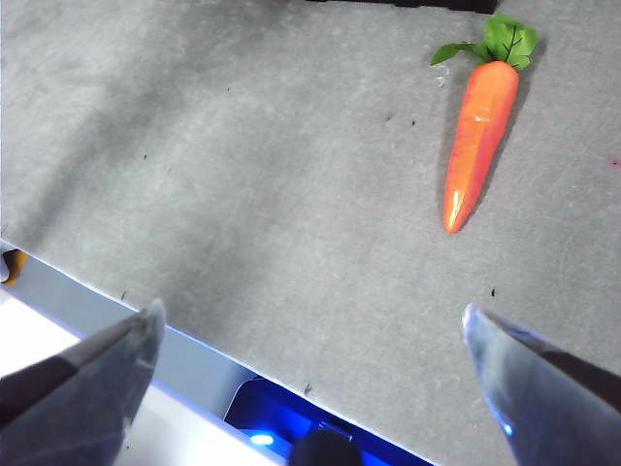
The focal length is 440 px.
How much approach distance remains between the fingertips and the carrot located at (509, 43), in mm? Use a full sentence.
Along the gripper's pointing direction, the carrot located at (509, 43) lies ahead of the fingertips by 272 mm.
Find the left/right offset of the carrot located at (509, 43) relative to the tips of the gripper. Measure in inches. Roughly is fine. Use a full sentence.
The arm's lateral step to align the jaws with the carrot located at (509, 43) is 6 in to the right.
